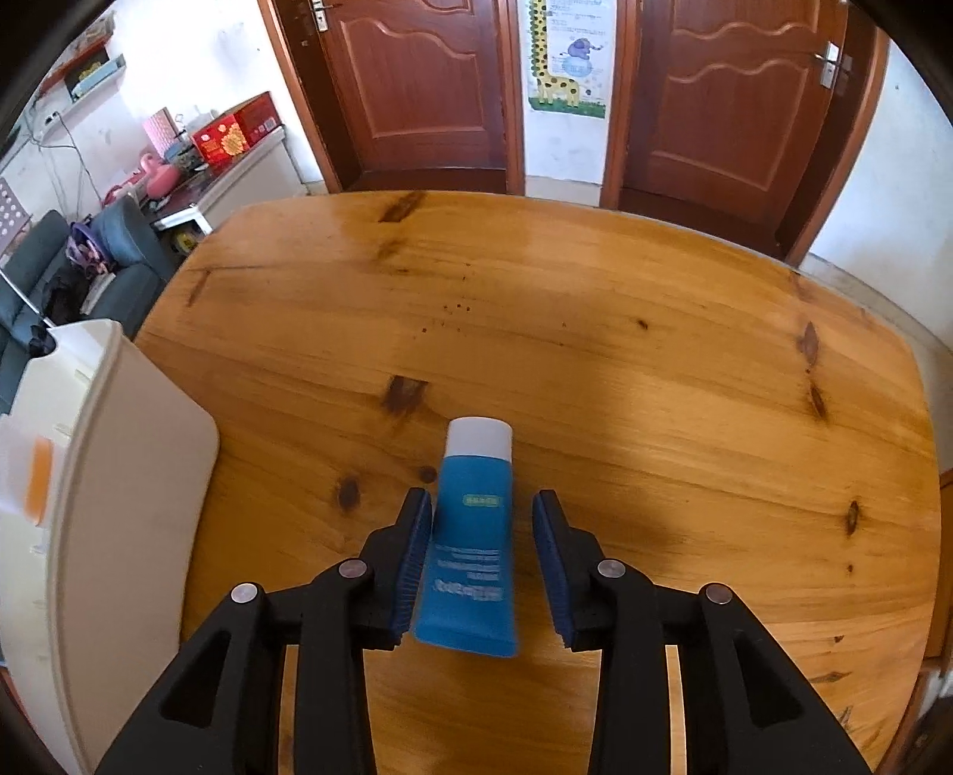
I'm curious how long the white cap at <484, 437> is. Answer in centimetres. Approximately 2.1 cm.
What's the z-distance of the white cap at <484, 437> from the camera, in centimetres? Approximately 11.7 cm.
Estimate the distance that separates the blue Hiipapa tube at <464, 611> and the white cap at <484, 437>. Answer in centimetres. Approximately 5.5 cm.
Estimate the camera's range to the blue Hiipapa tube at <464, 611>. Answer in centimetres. Approximately 9.5 cm.
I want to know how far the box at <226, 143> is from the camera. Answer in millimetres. Approximately 907 mm.
